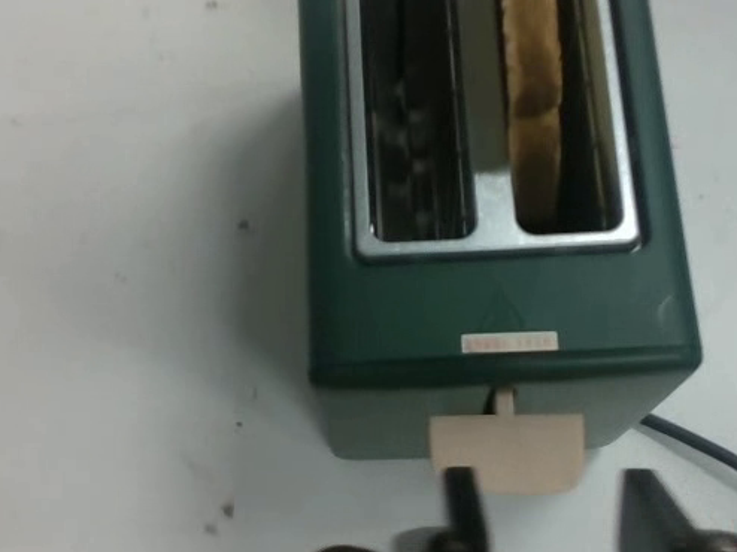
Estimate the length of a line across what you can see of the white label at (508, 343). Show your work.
Real size ≈ 3.1 cm
Opposite edges: (461, 345), (556, 341)
Size in the image = √((556 − 461)² + (345 − 341)²) = 95 px
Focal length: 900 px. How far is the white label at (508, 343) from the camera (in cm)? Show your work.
Distance = focal length × real size ÷ size in the image = 900 × 3.1 ÷ 95 = 29.4 cm
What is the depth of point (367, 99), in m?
0.322
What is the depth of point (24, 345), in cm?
46.4
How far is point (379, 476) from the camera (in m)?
0.445
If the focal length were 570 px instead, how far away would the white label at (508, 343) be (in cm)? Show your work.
Distance = focal length × real size ÷ size in the image = 570 × 3.1 ÷ 95 = 18.6 cm
